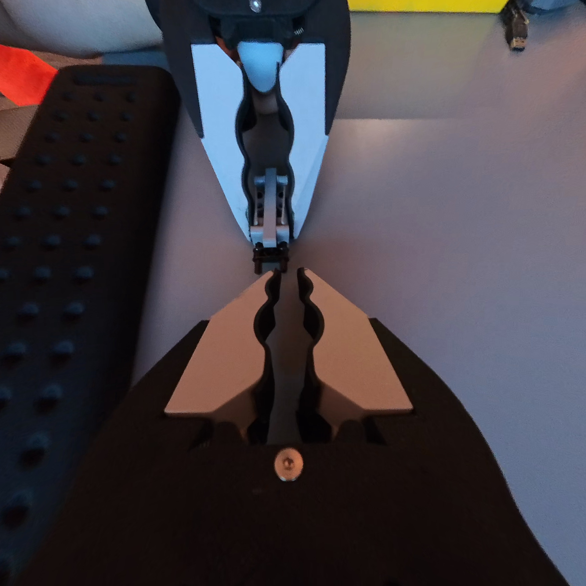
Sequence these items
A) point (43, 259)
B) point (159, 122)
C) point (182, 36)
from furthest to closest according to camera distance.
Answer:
point (159, 122) → point (43, 259) → point (182, 36)

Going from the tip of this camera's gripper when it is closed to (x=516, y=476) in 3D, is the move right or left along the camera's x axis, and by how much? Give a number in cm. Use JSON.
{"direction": "right", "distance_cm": 12.0}

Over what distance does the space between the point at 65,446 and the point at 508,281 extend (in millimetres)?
271

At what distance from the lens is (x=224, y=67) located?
12.9cm

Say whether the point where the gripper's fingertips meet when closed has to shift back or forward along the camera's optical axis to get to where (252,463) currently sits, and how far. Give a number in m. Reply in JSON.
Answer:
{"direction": "back", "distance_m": 0.103}

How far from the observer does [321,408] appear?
2.88 inches

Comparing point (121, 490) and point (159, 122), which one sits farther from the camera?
point (159, 122)

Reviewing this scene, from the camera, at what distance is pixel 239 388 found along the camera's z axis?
69 mm

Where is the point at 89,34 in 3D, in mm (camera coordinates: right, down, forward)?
(-183, -233, 221)

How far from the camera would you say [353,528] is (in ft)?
0.14

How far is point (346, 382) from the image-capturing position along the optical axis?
71 mm

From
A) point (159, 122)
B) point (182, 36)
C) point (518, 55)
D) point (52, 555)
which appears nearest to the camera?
point (52, 555)

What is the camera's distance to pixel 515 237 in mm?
181

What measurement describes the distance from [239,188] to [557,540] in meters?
0.25

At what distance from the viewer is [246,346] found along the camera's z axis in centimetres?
8.3

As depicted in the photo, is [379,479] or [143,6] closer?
[379,479]

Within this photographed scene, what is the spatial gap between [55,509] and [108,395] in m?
0.05

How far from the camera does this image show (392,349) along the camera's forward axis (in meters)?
0.08

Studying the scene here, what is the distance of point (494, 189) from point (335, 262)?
0.15 metres

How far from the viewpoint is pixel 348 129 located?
0.21 meters

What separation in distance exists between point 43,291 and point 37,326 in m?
0.02

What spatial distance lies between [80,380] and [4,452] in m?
0.04

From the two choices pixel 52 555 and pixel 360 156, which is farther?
pixel 360 156

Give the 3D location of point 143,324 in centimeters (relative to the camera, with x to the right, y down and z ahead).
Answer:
(-9.3, 2.0, 15.4)

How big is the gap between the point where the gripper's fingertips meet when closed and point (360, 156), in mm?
126

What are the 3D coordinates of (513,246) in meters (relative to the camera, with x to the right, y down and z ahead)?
(0.160, -0.034, 0.178)

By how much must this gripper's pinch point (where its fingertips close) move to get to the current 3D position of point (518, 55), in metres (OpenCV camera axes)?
(0.233, -0.231, 0.099)
